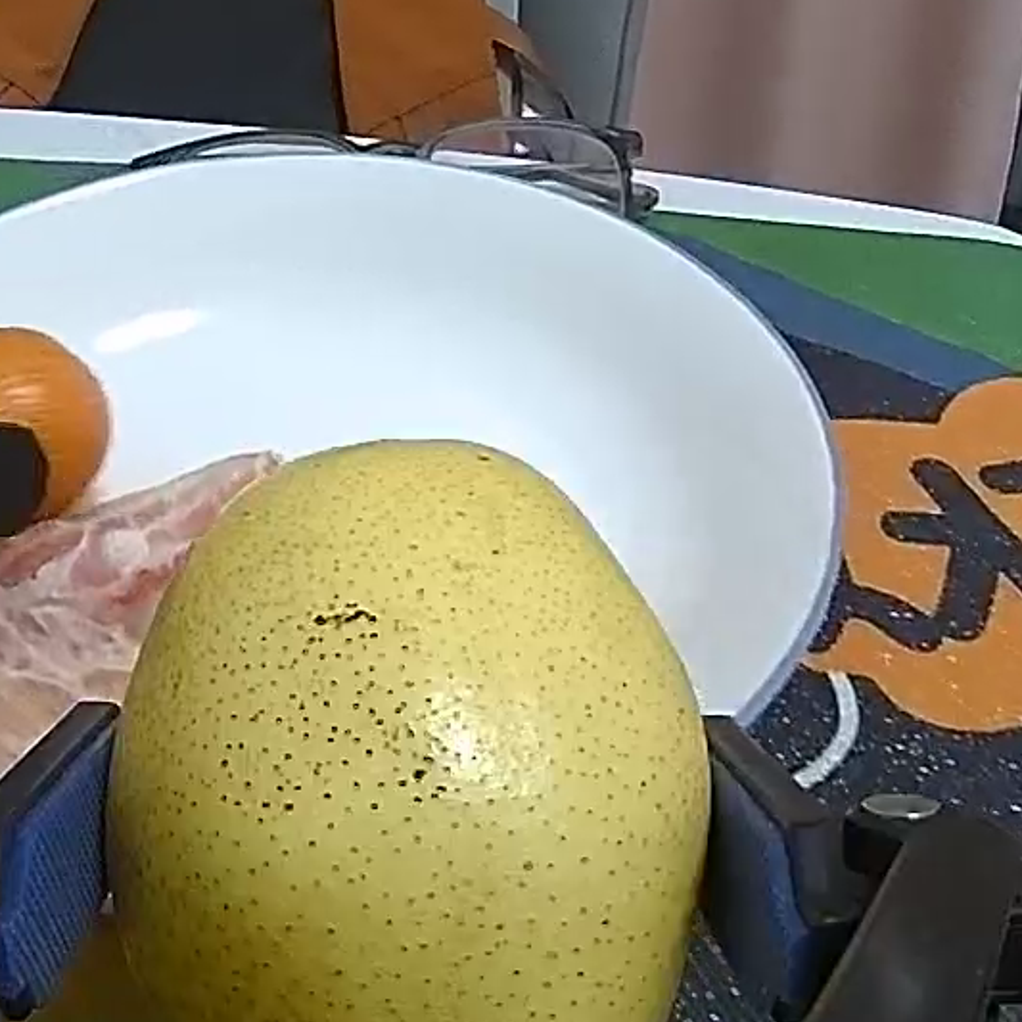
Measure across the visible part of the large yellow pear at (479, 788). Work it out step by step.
Real size ~ 4.8 cm
Endpoints: (112, 788), (708, 788)
Size in pixels = 708 - 112 = 596 px
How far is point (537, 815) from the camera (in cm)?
9.8
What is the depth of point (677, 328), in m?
0.295
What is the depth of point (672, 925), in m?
0.105
